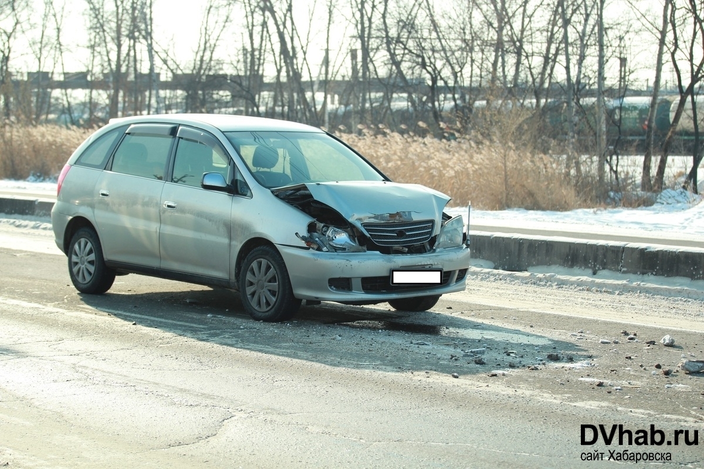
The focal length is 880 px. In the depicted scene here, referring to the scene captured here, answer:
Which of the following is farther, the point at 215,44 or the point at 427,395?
the point at 215,44

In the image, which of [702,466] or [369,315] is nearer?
[702,466]

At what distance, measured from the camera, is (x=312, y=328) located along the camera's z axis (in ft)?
24.2

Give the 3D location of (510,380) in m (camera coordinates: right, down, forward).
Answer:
(1.03, 0.95, 5.73)

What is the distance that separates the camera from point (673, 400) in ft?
17.3

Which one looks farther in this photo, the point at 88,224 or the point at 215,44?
the point at 215,44

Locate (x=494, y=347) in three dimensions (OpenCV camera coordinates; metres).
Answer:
(1.08, 0.86, 6.71)

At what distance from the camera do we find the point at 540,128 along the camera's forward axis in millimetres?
25047

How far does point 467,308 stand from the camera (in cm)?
857

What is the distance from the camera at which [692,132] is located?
33.3 metres

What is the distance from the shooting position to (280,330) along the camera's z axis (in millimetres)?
7234

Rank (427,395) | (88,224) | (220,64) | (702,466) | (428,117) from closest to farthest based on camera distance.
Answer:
(702,466) → (427,395) → (88,224) → (428,117) → (220,64)

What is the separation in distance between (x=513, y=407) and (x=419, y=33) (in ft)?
95.0

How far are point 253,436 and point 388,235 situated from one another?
3.04m

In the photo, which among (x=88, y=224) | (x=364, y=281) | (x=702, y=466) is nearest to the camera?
(x=702, y=466)

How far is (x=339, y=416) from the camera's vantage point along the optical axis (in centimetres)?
492

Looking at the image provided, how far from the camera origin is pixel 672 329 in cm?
768

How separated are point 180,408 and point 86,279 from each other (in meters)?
4.31

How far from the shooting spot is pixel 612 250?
10656mm

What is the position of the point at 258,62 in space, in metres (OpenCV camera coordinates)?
(-4.51, -8.30, 42.41)

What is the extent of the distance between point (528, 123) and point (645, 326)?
46.1 ft

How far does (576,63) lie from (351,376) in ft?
76.5

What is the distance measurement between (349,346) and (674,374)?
232 centimetres
